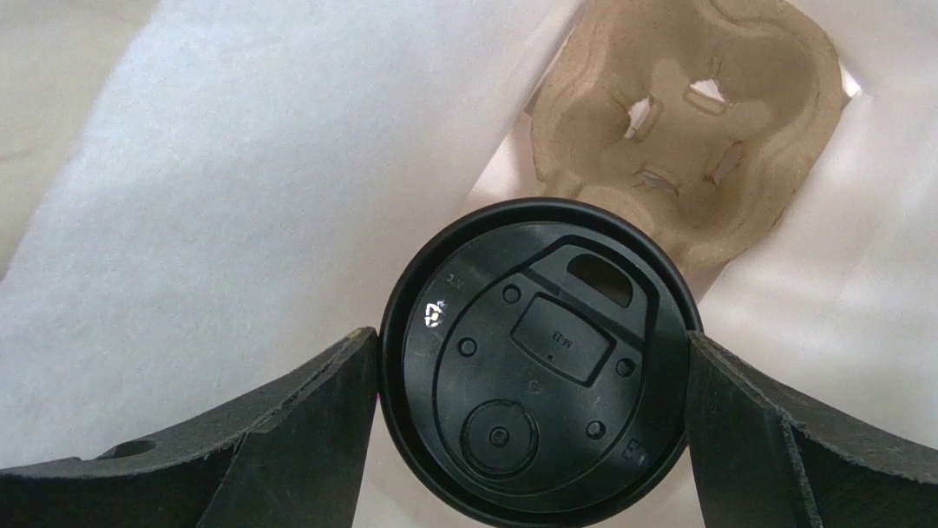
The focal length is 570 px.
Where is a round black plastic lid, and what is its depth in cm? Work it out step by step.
Location: (541, 313)
Edges: (383, 344), (686, 384)
Span in the image = √((686 − 383)² + (384 − 344)²) = 306 px
Real span ≈ 7.5 cm
Depth = focal length × real span ÷ span in the image = 570 × 7.5 ÷ 306 = 14.0 cm
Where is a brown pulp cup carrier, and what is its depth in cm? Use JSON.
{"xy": [695, 169], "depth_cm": 26.8}
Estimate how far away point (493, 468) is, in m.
0.140
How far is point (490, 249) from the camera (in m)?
0.136
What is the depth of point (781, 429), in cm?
8.9
